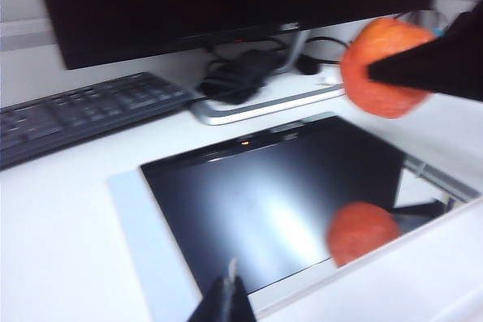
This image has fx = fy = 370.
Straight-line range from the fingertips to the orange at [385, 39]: 0.221 metres.
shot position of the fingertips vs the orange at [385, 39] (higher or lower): Lower.
